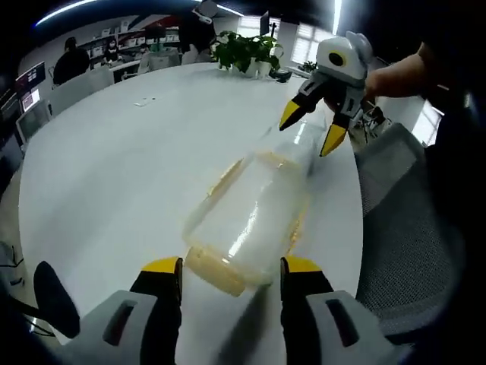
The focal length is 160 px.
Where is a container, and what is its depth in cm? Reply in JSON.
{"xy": [238, 233], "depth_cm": 16.7}
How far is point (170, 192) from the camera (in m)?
0.189
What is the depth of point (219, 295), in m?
0.120
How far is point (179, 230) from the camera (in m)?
0.158
